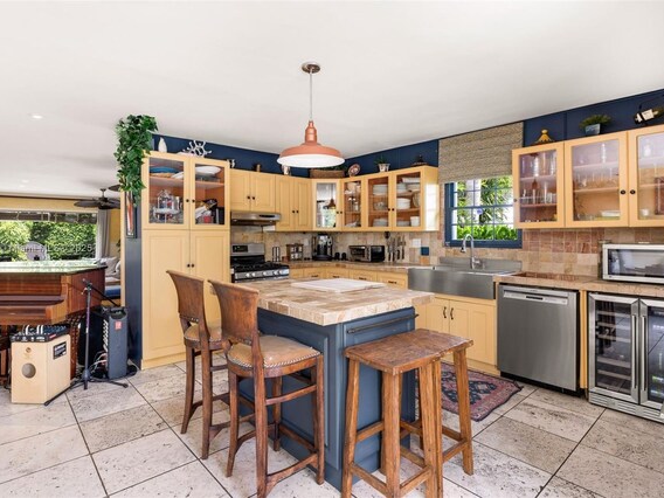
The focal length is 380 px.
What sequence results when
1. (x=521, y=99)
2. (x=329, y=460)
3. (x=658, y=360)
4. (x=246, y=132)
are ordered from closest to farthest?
(x=329, y=460)
(x=658, y=360)
(x=521, y=99)
(x=246, y=132)

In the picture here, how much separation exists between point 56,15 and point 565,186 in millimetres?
3929

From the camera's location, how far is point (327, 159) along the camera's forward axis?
268 centimetres

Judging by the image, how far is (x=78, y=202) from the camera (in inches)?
318

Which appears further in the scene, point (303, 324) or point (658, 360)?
point (658, 360)

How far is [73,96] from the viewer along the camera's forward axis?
3.15m

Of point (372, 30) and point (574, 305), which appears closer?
point (372, 30)

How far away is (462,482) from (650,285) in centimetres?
207

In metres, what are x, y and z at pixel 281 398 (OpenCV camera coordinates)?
(-0.25, 0.72, 1.84)

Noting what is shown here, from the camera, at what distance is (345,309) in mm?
1849

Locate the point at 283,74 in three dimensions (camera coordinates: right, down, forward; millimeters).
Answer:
(-358, -1279, 2791)

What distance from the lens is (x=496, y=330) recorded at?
3576mm

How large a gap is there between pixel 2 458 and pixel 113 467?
713 mm

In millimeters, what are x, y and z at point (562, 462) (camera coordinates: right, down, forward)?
(1330, 1233, 2267)

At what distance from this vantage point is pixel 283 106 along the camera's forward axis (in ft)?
11.4

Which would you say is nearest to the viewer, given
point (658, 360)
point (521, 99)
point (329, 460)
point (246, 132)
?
point (329, 460)

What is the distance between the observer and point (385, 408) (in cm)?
178

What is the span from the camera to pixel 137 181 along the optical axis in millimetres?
3618

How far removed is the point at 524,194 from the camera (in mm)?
3774

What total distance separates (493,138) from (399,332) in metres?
2.89

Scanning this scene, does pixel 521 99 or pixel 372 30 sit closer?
pixel 372 30

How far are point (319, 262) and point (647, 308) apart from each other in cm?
335

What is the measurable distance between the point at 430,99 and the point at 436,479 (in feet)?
9.44
